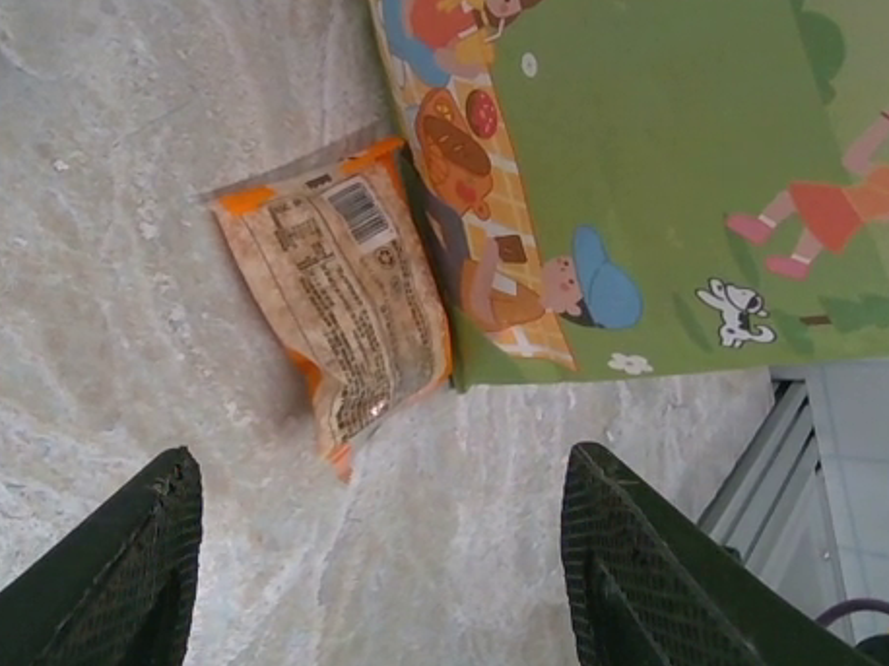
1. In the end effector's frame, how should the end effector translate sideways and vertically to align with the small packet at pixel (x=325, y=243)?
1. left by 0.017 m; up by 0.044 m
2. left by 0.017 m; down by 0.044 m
2
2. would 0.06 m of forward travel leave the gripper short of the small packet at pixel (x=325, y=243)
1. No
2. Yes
2
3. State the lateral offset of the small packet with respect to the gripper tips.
left by 0.017 m
